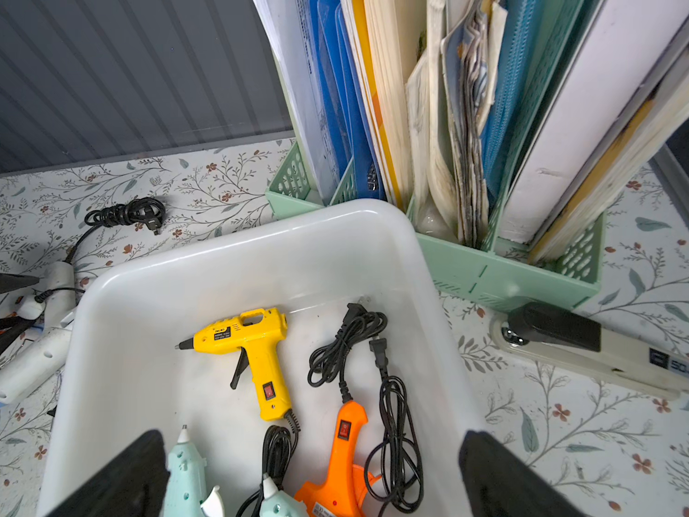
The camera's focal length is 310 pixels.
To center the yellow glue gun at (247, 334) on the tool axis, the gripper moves 8.1 centimeters left and 12.5 centimeters down.
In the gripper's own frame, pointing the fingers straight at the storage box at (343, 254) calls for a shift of 2.2 centimeters right and 4.0 centimeters down.
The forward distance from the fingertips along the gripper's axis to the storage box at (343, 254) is 22.9 centimeters.
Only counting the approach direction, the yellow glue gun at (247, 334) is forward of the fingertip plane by 21.5 centimeters.
